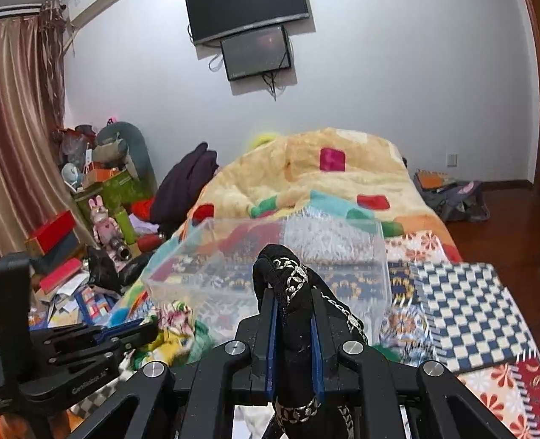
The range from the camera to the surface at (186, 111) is 159 cm.
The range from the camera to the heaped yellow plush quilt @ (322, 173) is 78 cm.
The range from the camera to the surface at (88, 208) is 150 cm.
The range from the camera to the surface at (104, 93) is 157 cm.
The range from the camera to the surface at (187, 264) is 33 cm.
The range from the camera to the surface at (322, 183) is 72 cm.
